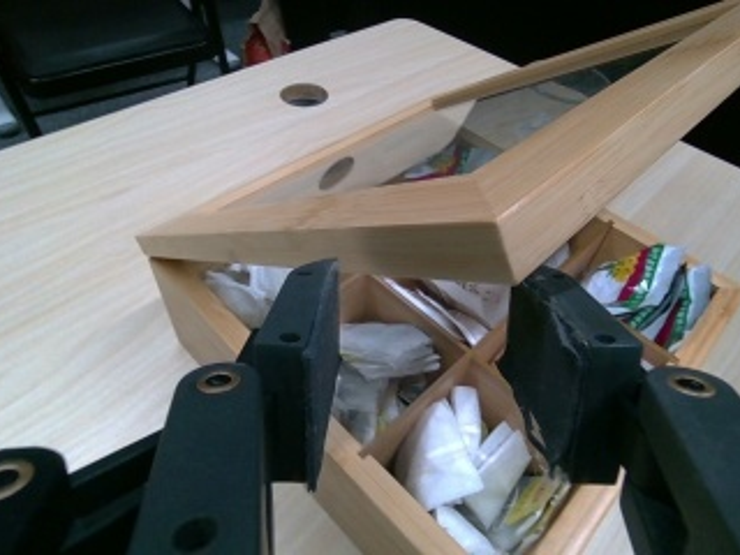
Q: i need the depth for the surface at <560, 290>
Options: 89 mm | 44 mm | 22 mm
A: 89 mm
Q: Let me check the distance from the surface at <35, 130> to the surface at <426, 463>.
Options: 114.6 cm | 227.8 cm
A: 114.6 cm
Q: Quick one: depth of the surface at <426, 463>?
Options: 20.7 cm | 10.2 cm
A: 20.7 cm
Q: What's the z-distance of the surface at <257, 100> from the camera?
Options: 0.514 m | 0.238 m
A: 0.514 m
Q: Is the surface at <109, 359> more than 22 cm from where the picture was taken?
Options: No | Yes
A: Yes
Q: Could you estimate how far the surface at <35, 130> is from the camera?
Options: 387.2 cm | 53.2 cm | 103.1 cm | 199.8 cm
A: 103.1 cm
